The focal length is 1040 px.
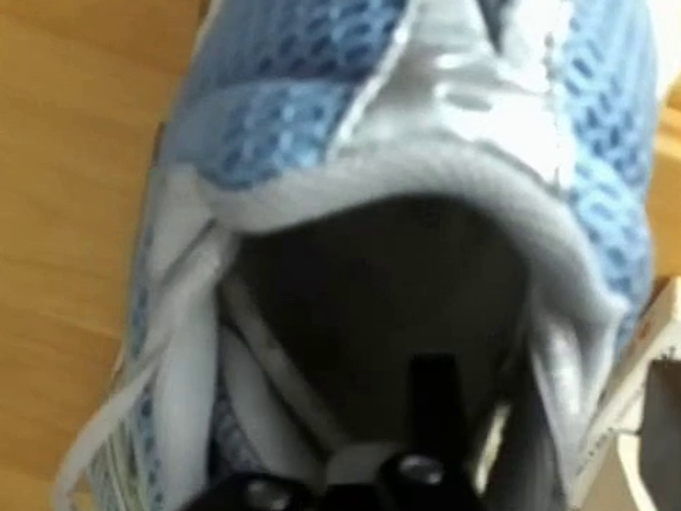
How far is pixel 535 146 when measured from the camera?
0.122 meters

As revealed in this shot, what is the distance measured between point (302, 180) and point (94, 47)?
0.406 feet

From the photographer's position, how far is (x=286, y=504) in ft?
0.382

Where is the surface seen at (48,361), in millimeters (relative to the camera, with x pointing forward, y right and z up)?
(288, -81, -30)

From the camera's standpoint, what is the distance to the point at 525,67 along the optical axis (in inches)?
4.96

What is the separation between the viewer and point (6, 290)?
27.5 centimetres

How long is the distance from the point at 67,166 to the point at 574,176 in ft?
0.508

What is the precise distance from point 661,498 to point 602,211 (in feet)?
0.180

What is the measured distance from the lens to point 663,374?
15.8cm

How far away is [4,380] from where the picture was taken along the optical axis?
0.295 metres

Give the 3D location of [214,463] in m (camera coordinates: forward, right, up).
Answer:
(0.154, -0.019, -0.031)

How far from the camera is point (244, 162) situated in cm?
12.1

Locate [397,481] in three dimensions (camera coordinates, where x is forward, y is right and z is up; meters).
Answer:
(0.123, 0.007, -0.027)

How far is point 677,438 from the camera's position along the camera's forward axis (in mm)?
148

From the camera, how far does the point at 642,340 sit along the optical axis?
233 mm
